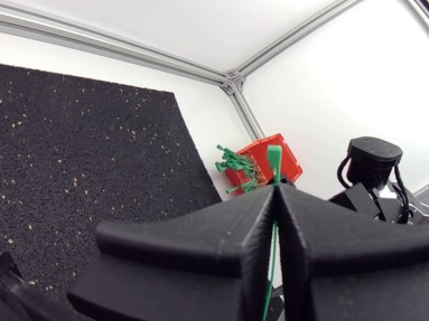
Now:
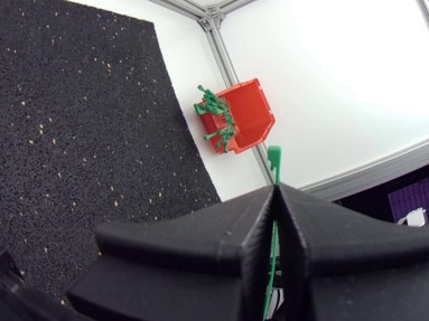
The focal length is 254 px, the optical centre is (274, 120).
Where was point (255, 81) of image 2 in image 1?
[279, 135]
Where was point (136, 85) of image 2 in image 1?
[159, 148]
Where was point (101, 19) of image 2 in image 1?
[123, 93]
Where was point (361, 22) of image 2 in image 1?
[372, 62]
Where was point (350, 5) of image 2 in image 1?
[358, 47]
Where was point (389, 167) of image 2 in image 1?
[423, 199]
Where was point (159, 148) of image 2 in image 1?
[183, 201]
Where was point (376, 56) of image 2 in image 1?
[393, 91]
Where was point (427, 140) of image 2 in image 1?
out of view
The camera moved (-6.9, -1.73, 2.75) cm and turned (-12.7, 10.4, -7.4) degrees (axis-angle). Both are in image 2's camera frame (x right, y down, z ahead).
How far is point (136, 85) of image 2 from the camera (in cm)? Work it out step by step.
Same point in image 1: (159, 148)
Lens distortion: too large to triangulate
Depth: about 38.2 cm
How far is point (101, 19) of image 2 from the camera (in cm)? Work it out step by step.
Same point in image 1: (123, 93)
Lens distortion: too large to triangulate
Depth: about 32.7 cm
